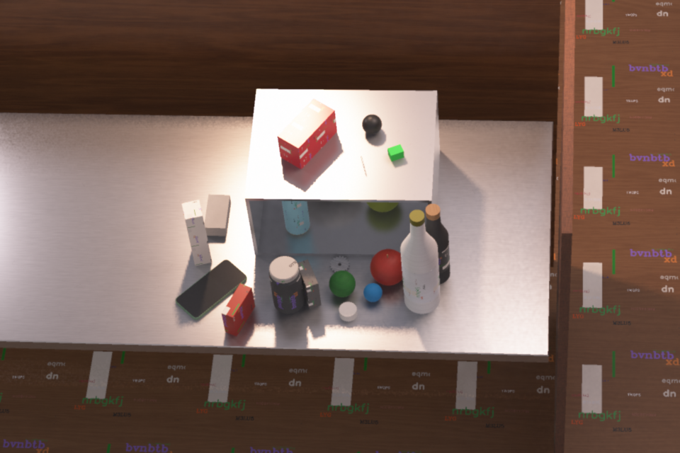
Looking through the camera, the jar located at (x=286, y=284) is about 4.38 meters away.
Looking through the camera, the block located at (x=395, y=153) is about 4.42 meters away.
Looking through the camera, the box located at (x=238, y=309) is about 4.40 meters away.
